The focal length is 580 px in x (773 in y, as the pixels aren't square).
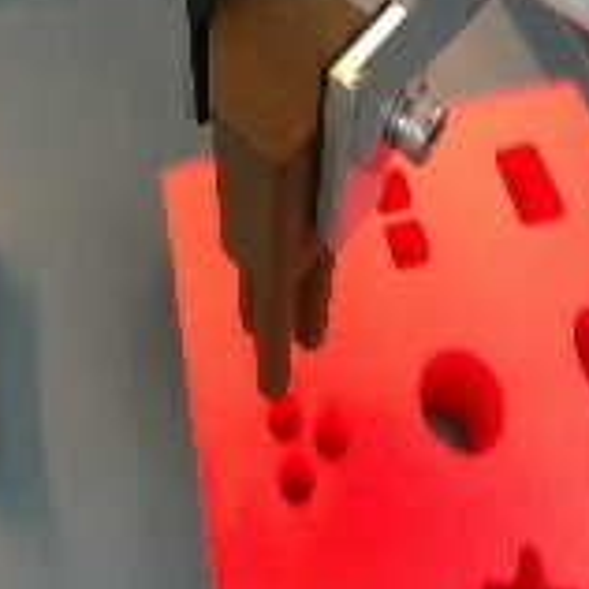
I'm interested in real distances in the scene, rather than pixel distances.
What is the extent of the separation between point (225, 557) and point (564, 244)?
7.52 inches

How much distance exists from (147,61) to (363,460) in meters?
0.260

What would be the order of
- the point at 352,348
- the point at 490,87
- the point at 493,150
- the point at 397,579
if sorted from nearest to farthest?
the point at 397,579 → the point at 352,348 → the point at 493,150 → the point at 490,87

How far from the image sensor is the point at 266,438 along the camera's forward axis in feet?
0.791

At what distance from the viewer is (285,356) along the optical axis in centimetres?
18.5

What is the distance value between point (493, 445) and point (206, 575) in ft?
0.437

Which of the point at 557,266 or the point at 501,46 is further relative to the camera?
the point at 501,46

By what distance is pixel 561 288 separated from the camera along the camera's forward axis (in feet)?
0.906

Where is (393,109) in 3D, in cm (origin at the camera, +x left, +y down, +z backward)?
(-1.8, -2.6, -11.1)

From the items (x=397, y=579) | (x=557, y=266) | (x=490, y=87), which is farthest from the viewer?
(x=490, y=87)

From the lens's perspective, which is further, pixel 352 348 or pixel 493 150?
pixel 493 150

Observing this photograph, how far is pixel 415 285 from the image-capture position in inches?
10.75

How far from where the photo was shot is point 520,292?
0.900 ft

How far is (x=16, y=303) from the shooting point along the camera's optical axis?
0.314 meters

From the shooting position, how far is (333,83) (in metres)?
0.114

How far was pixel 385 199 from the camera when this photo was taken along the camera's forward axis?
310 millimetres

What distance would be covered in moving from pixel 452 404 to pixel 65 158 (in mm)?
253

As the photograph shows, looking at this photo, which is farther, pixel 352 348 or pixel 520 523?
pixel 352 348

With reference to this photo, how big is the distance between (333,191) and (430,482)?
13.7 cm

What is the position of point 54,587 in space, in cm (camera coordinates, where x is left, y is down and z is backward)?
(11.0, 10.1, -26.1)

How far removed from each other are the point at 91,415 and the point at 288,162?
0.213m

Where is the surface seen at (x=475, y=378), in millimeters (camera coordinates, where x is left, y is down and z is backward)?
(-80, 28, -267)

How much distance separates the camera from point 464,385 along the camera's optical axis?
0.274 m
